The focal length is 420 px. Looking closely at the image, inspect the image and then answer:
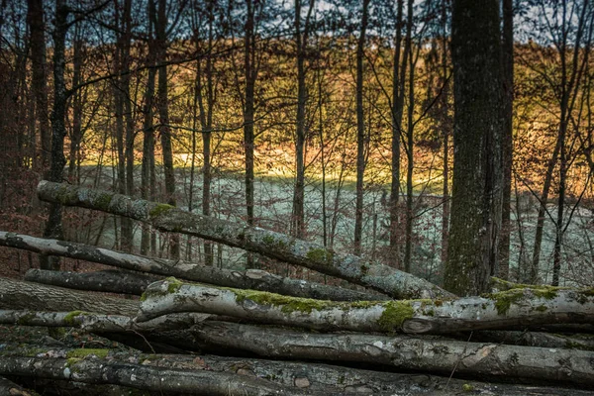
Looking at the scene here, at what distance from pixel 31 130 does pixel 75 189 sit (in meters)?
9.55

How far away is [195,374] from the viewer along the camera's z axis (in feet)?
10.1

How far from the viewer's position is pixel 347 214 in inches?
574

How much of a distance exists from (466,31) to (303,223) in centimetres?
886

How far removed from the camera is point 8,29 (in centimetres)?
1133

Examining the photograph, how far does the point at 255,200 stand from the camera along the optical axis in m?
16.8

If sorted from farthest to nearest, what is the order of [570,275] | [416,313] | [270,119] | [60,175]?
[270,119] → [570,275] → [60,175] → [416,313]

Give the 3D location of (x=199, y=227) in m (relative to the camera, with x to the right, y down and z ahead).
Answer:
(-1.06, 0.32, 4.56)

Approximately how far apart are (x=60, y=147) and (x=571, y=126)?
13461 mm

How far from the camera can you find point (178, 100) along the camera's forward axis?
13633 mm

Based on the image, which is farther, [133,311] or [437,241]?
[437,241]

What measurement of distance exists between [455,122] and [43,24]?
308 inches

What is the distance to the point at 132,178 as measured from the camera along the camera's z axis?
1294cm

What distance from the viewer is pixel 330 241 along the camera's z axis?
50.3 feet

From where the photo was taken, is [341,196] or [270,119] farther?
[341,196]

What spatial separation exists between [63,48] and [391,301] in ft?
22.9

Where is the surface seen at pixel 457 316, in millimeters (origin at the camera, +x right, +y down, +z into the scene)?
(1093, 804, 2854)

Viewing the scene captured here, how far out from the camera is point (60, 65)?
701 cm

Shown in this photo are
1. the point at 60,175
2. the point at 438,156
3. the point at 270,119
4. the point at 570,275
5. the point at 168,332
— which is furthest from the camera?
the point at 438,156

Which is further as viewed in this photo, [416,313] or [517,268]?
[517,268]

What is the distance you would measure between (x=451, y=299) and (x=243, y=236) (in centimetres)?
226

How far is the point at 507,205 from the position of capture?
11.3 metres

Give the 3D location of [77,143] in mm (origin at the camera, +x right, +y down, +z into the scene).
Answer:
(-6520, -1634, 12484)
